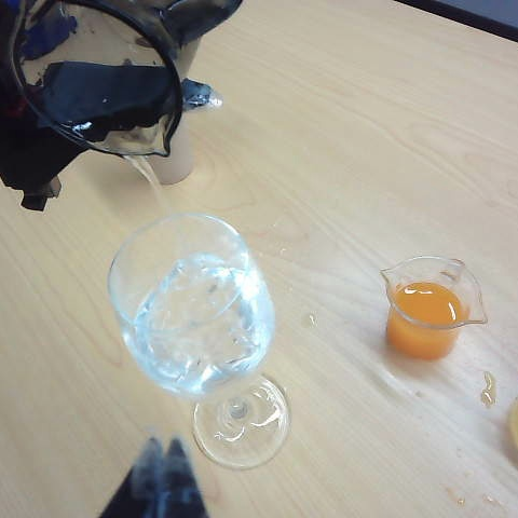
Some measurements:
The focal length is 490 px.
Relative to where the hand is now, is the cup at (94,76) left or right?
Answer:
left
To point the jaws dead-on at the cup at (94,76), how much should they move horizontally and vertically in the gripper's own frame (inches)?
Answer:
1.5 left and 1.7 up
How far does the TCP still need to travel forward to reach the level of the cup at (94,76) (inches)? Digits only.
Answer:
5.2
